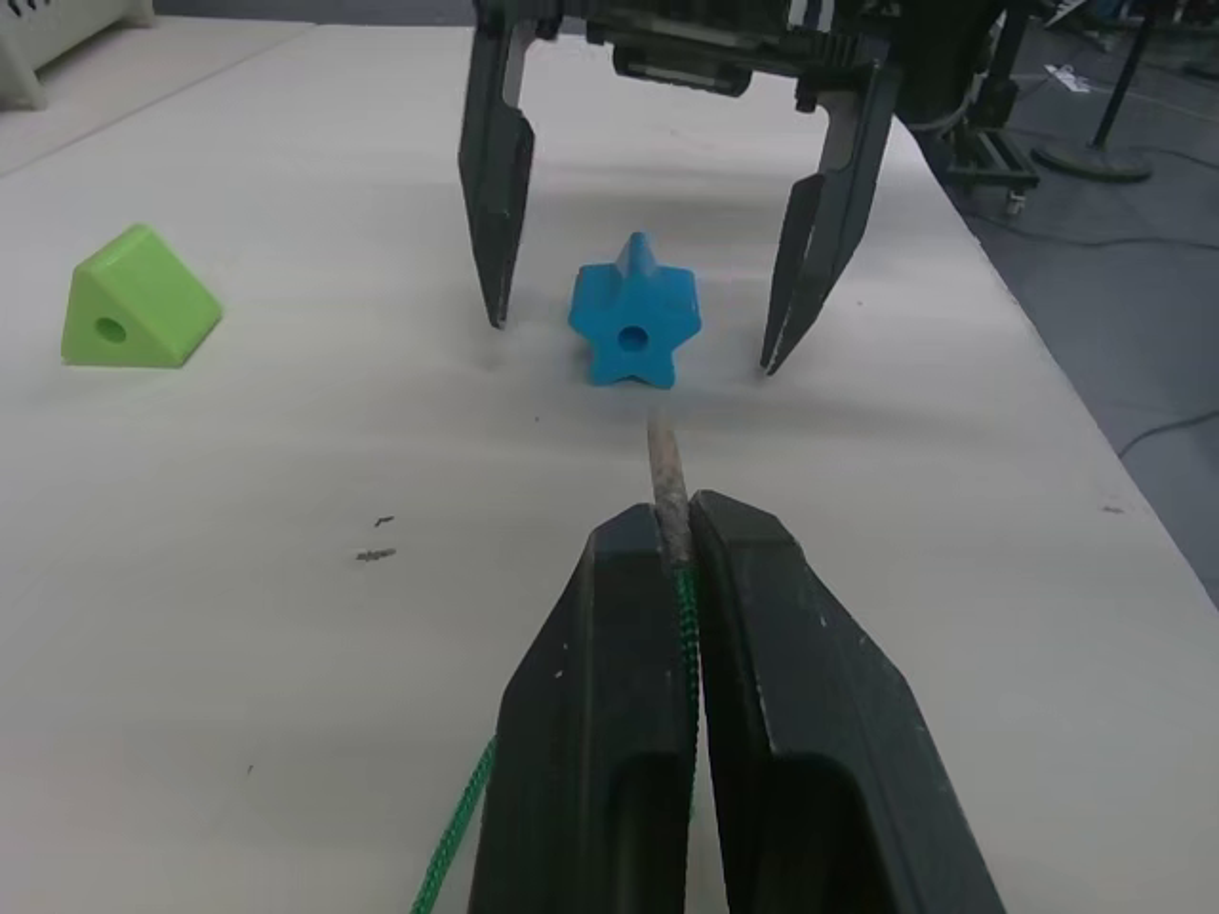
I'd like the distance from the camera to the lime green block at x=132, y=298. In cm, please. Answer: 19.0 cm.
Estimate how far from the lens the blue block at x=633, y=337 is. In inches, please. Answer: 7.6 in.
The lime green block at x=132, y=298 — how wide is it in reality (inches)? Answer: 1.5 in.
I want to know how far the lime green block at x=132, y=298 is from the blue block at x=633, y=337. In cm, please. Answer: 12.7 cm.
